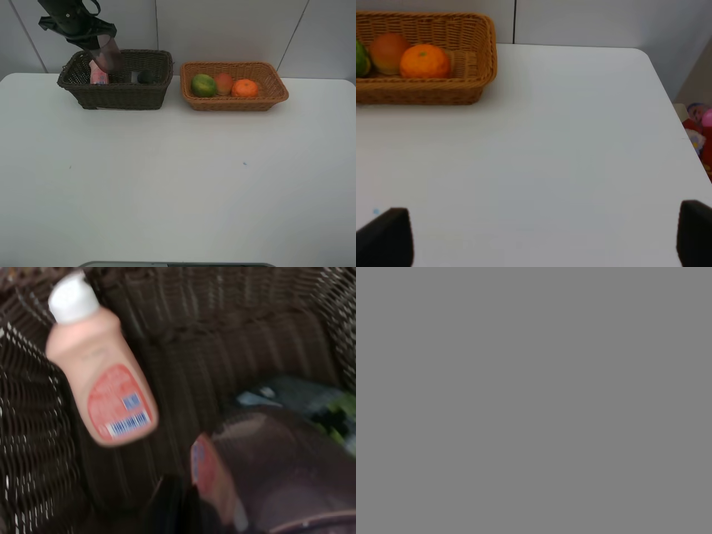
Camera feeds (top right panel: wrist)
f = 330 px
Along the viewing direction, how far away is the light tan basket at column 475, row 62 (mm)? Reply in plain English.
That's 599 mm.
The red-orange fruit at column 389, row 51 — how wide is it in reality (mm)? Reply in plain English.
My estimate is 55 mm.
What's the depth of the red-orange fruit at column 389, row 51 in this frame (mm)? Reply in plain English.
I'd say 522 mm.
